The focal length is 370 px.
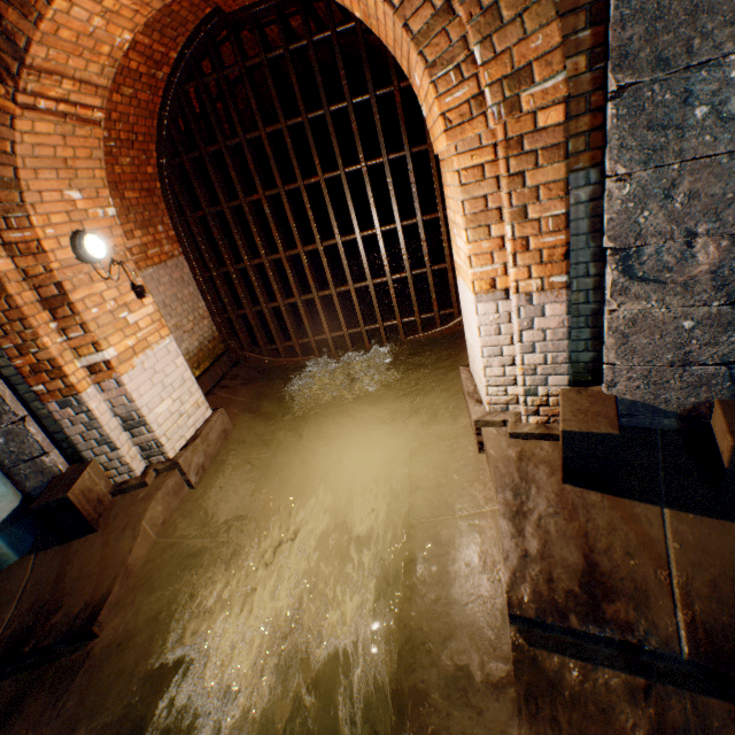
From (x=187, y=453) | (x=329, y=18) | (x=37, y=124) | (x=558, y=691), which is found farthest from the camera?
(x=329, y=18)

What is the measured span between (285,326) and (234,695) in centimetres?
652

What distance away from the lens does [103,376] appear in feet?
11.3

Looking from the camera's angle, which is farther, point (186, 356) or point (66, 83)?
point (186, 356)

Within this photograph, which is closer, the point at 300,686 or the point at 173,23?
the point at 300,686

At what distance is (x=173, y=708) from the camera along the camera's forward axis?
2.34 meters

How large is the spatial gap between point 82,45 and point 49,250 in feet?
4.99

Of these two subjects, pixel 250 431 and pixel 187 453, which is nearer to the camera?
pixel 187 453

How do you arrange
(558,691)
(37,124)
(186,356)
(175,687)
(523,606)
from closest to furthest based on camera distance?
(558,691)
(523,606)
(175,687)
(37,124)
(186,356)

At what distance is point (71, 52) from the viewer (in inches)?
105

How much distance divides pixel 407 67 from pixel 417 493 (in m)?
3.34

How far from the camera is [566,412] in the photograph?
2.47 meters

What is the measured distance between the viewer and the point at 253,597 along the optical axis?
2881 millimetres

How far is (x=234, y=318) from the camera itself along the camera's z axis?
6.17 meters

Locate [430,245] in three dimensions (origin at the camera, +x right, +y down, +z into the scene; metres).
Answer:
(2.25, -4.40, 13.23)

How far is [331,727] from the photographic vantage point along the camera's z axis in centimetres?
206

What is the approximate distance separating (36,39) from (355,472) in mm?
4116

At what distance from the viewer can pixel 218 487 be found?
397 cm

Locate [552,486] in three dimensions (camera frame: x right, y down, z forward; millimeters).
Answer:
(1292, 828, 2561)

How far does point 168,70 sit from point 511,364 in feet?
17.8

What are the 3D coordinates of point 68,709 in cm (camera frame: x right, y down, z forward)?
(-188, 215, 231)

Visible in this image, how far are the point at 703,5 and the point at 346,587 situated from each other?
12.3 ft

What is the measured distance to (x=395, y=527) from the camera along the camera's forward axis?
3125mm
